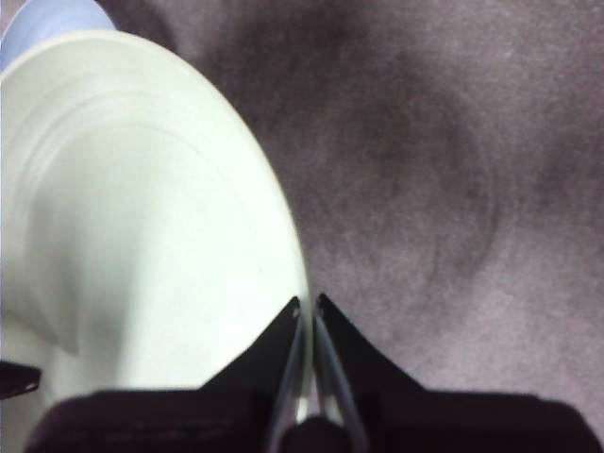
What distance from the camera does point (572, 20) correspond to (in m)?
0.152

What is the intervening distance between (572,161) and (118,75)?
167 mm

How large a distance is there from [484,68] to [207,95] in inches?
4.27

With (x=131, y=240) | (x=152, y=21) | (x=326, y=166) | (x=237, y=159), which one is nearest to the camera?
(x=237, y=159)

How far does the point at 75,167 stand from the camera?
0.180 meters

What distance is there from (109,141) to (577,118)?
0.582ft

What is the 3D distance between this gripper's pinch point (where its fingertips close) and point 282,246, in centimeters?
2.2

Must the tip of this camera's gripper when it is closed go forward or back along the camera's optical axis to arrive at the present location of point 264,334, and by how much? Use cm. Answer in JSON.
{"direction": "back", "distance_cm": 3.1}

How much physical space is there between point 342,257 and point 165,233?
0.276ft

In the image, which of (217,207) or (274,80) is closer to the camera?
(217,207)

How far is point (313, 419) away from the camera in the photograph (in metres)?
0.069

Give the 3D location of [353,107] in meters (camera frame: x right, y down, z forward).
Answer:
(0.021, -0.055, 0.199)

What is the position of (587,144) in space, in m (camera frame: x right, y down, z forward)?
(0.099, -0.029, 0.153)

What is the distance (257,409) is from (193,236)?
0.111m

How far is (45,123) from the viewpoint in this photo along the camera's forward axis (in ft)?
0.568

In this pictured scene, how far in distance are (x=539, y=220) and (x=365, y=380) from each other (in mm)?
115

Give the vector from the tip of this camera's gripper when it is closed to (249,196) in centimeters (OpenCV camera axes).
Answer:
(-2.1, -3.6, 1.2)

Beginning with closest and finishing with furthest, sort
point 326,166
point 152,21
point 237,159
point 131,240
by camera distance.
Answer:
1. point 237,159
2. point 131,240
3. point 326,166
4. point 152,21

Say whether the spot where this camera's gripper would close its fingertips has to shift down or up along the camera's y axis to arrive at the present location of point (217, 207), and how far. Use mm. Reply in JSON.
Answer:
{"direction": "up", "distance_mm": 33}

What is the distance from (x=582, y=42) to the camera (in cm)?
15.1

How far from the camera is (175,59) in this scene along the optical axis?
0.455ft

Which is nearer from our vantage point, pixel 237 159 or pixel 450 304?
pixel 237 159

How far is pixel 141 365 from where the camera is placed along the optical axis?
180 millimetres

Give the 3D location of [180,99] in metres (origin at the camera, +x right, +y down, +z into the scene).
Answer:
(-0.044, -0.043, 0.147)

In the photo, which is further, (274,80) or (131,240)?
(274,80)

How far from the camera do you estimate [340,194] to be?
0.207 metres

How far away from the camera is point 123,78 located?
0.153 metres
